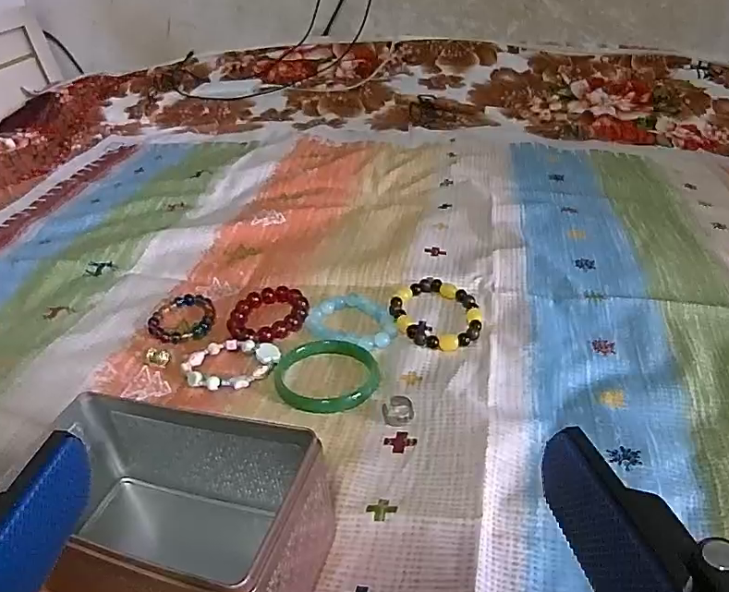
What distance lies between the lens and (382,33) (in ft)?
3.667

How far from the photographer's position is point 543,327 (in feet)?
1.398

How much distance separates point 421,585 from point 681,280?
1.254ft

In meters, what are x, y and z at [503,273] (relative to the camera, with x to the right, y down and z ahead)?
(0.121, -0.019, 0.488)

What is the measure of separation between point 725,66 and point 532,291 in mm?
924

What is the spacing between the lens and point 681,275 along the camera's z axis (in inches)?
18.81

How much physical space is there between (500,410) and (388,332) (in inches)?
4.41

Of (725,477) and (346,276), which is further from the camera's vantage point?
(346,276)

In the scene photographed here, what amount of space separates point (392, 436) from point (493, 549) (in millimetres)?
106

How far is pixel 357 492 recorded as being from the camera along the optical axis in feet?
0.995

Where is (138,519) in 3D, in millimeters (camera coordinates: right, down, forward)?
(-126, 128, 286)

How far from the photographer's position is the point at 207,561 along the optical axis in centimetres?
26.2

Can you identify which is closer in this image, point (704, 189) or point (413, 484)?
point (413, 484)

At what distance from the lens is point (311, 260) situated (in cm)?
53.5

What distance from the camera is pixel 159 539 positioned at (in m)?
0.274

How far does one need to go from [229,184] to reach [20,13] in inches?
40.38

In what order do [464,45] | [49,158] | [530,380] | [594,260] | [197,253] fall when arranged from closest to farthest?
1. [530,380]
2. [594,260]
3. [197,253]
4. [49,158]
5. [464,45]

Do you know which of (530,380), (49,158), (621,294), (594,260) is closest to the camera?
(530,380)

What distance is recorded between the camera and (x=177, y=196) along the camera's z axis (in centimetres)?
69.5

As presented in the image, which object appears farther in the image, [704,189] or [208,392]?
[704,189]

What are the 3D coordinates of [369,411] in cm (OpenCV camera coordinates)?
(0.3, 7.6, 36.8)

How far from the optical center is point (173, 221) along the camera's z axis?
2.078ft

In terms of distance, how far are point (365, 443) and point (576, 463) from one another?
0.248 metres
